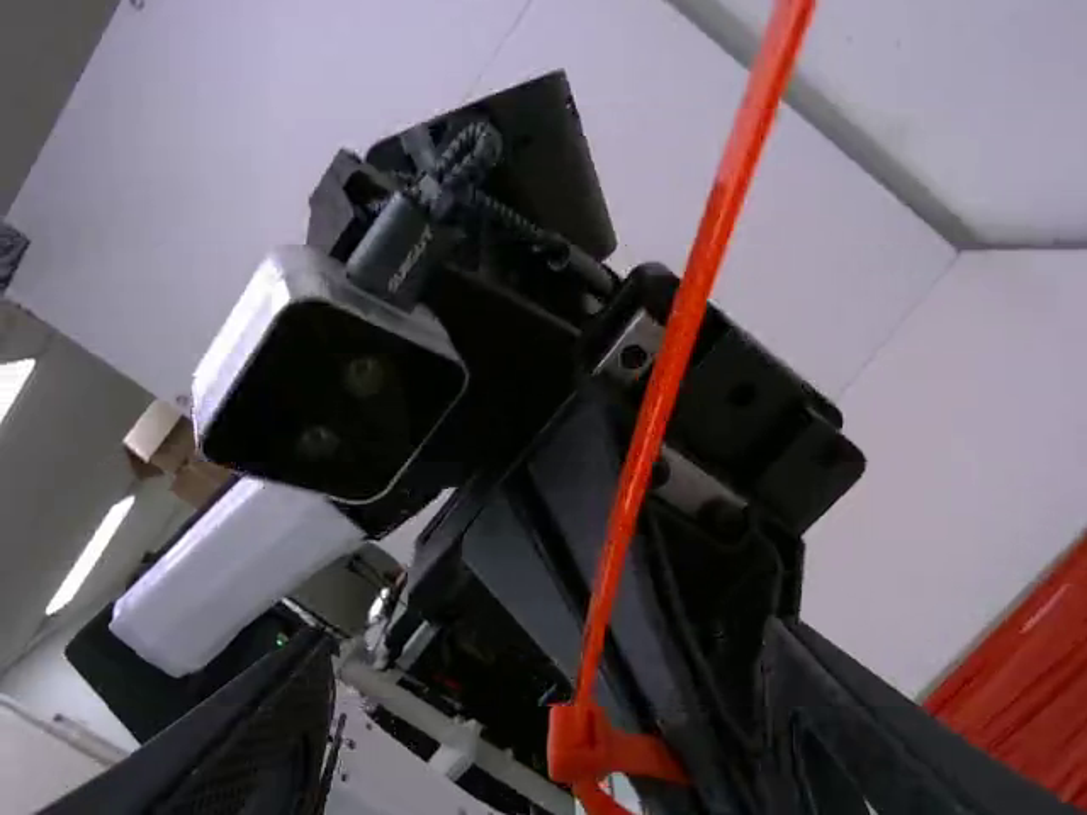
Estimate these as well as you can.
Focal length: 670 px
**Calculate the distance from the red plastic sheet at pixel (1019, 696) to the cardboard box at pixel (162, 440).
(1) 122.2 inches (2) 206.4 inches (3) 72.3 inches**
1

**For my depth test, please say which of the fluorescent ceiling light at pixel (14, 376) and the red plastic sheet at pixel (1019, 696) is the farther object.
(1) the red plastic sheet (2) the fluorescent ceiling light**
2

